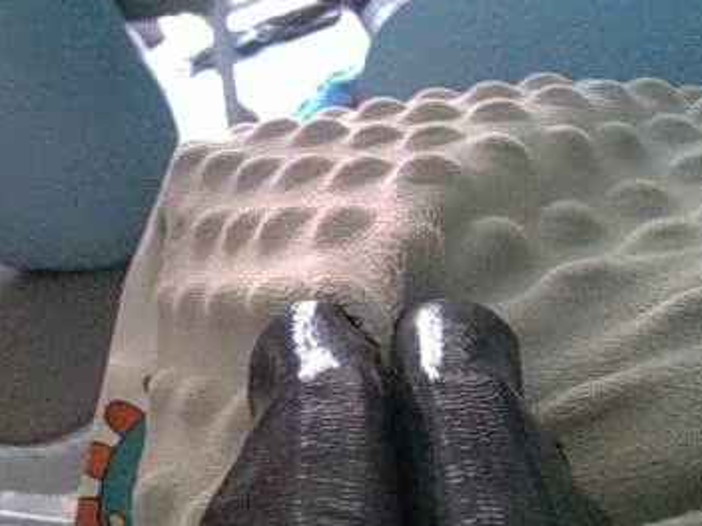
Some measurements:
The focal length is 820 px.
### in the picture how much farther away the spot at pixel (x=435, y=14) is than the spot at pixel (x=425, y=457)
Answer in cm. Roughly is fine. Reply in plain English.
It's 24 centimeters farther away.

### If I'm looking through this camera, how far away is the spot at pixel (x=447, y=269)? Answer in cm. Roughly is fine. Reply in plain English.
12 centimeters.

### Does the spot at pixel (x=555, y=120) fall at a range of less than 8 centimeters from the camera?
Nope.

